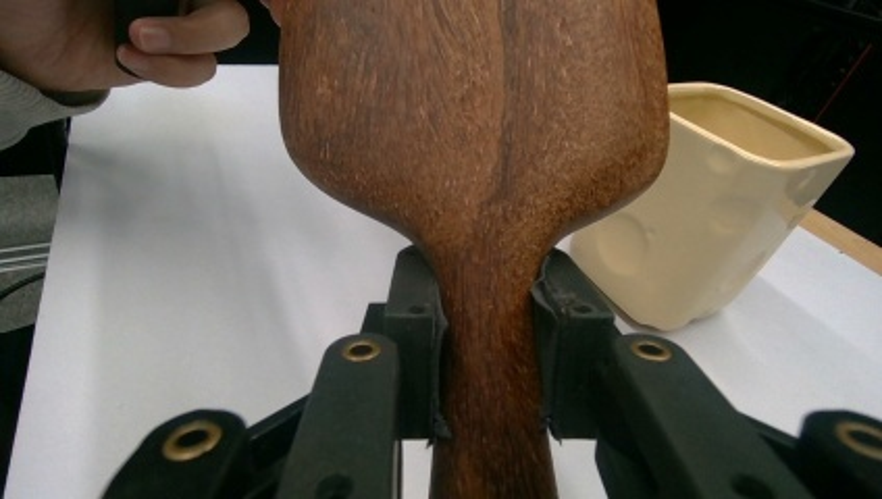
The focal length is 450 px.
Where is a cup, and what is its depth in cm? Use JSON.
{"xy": [679, 250], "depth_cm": 21.1}
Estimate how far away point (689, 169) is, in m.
0.197
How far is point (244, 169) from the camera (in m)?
0.310
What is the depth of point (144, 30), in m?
0.195
